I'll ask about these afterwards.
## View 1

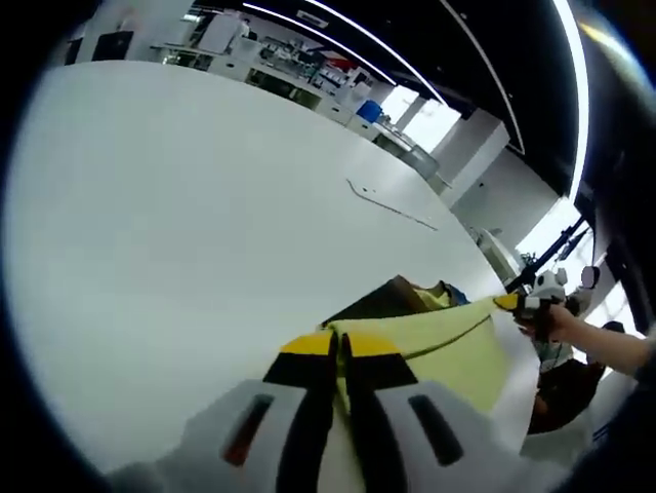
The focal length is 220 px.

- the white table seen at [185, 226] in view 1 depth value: 14.0 centimeters.
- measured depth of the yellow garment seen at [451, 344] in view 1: 20.0 centimeters.
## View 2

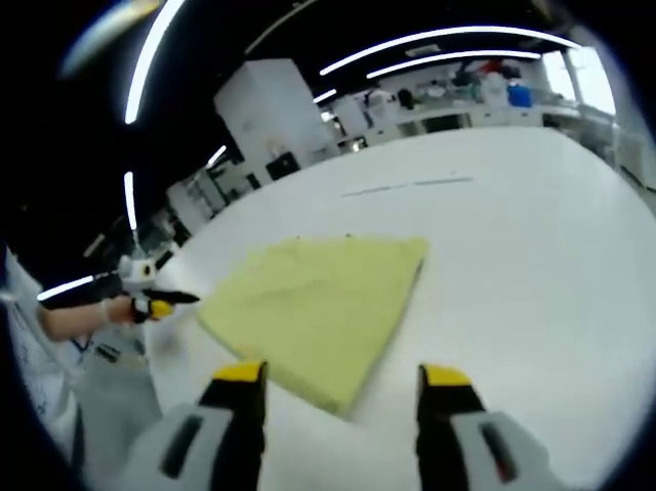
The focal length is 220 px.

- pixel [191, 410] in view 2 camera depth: 5.1 centimeters.
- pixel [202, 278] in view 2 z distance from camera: 50.1 centimeters.
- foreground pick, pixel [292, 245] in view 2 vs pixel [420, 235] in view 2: Pixel [420, 235] in view 2.
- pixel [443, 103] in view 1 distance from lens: 456.4 centimeters.
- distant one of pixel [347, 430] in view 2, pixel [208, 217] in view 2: Pixel [208, 217] in view 2.
